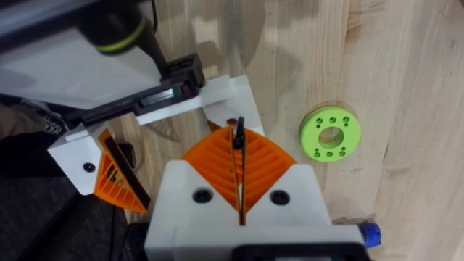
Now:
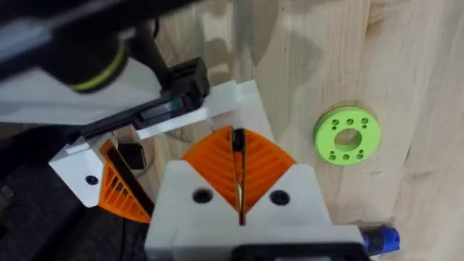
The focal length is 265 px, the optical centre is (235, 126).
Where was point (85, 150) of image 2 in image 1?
[84, 137]
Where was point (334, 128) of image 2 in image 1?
[318, 126]
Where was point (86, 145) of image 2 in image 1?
[85, 132]
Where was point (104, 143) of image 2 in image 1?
[102, 132]
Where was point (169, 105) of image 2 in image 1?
[168, 92]
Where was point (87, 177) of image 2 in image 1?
[84, 165]
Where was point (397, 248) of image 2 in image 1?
[379, 243]
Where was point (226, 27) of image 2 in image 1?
[217, 31]
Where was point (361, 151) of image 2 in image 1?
[343, 148]
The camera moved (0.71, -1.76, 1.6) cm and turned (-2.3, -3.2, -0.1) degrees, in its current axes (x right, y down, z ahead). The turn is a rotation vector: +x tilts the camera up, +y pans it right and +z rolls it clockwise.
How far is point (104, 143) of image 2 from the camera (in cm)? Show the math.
In image 1: (102, 132)
Lens distortion: small
With the camera's turn undone = (102, 132) rotated by (2.3, 3.2, 0.1) degrees = (120, 121)
Disparity in y = 121 - 143 = -22 px
Pixels from centre = 121 - 126 = -5 px
Depth = (focal length * move down - pixels from centre * move ahead) / disparity = (265 * (-1.76) - (-5) * 1.6) / (-22) = (-466.4 - (-8)) / (-22) = -458.4 / (-22) = 20.8 cm
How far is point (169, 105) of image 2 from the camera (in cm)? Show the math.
In image 1: (168, 92)
Lens distortion: small
With the camera's turn undone = (168, 92) rotated by (2.3, 3.2, 0.1) degrees = (183, 82)
Disparity in y = 82 - 105 = -23 px
Pixels from centre = 82 - 126 = -44 px
Depth = (focal length * move down - pixels from centre * move ahead) / disparity = (265 * (-1.76) - (-44) * 1.6) / (-23) = (-466.4 - (-70.4)) / (-23) = -396 / (-23) = 17.2 cm
